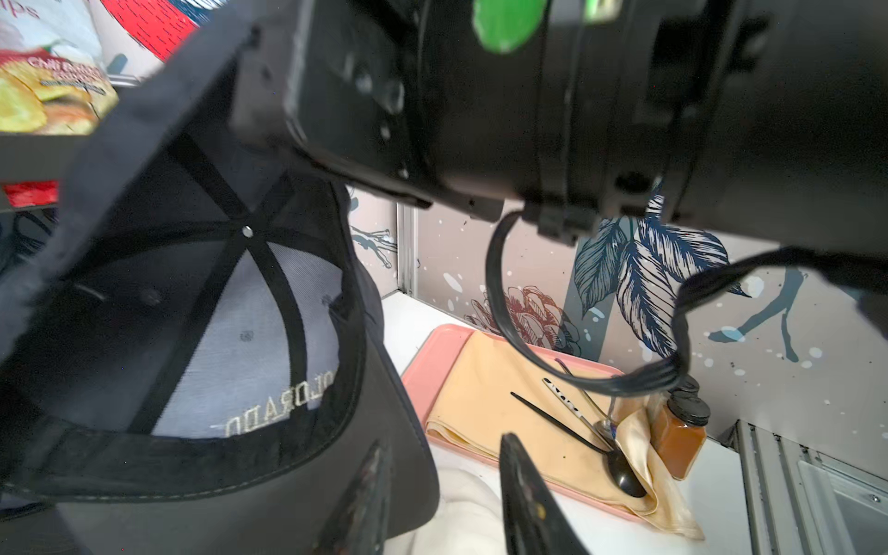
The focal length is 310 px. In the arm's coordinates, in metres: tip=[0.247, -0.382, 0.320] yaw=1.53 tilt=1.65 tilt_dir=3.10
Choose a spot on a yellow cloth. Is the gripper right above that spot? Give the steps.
Yellow cloth: at (476, 411)
Spot straight below the gripper: (442, 448)
Gap right in the image ≈ 0.069 m
Gap up in the image ≈ 0.307 m
Image right, in the arm's axes = (cos(yaw), sin(yaw)) = (cos(1.53), sin(1.53)) = (0.041, 0.999)
Image up, in the arm's axes = (-sin(yaw), cos(yaw)) = (-0.999, 0.041)
Move = gap right × image right + gap up × image up = 0.069 × (0.041, 0.999) + 0.307 × (-0.999, 0.041) = (-0.304, 0.082) m
Target = tip + move = (0.247, -0.382) + (-0.304, 0.082) = (-0.057, -0.300) m
Length of the move = √((-0.304)² + 0.082²) = 0.315 m
Lined up (within 0.02 m)? 0.315 ≥ 0.02, so no
